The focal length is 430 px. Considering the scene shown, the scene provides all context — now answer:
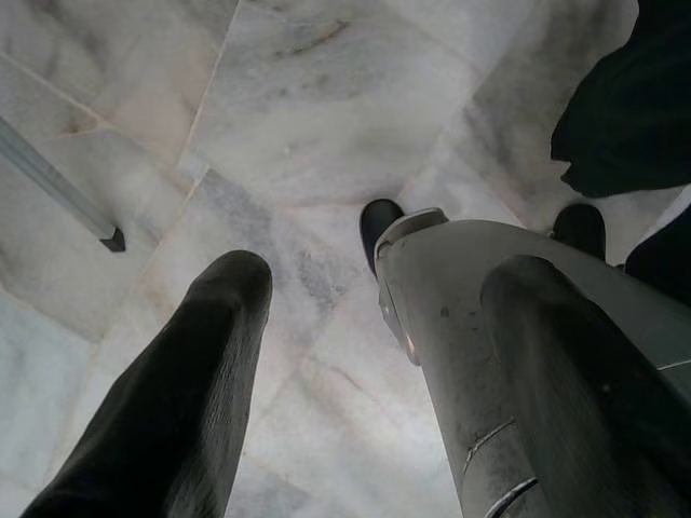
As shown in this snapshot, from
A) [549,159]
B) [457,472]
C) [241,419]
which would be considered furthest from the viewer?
[549,159]

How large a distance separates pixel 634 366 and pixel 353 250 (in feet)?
1.738

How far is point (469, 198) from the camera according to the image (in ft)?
1.886

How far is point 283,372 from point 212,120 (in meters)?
0.364

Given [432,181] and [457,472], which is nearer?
[457,472]

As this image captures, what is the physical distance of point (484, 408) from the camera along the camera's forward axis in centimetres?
10.7

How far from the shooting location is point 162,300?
614mm

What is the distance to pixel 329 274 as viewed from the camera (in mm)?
597

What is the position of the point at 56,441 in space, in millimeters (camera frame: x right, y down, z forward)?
(-451, 284, 661)

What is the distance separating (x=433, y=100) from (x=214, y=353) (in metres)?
0.560

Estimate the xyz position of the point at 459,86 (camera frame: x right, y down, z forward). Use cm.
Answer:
(14.7, -22.5, 55.6)

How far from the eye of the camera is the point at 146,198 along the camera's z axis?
59.2 centimetres

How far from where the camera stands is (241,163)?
0.581 meters

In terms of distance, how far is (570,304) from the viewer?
0.251 feet

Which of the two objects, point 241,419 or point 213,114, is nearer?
point 241,419

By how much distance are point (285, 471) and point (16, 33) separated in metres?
0.708

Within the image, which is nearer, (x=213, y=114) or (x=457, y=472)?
(x=457, y=472)

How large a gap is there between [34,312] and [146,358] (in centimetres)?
71.4

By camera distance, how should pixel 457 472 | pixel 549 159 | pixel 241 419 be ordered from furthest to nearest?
pixel 549 159, pixel 457 472, pixel 241 419

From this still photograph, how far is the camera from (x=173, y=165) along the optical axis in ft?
1.915

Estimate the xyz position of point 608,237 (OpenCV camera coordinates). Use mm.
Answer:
(351, -29, 569)

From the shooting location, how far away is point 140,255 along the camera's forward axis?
0.605 metres

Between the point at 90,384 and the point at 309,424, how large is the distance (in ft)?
1.106
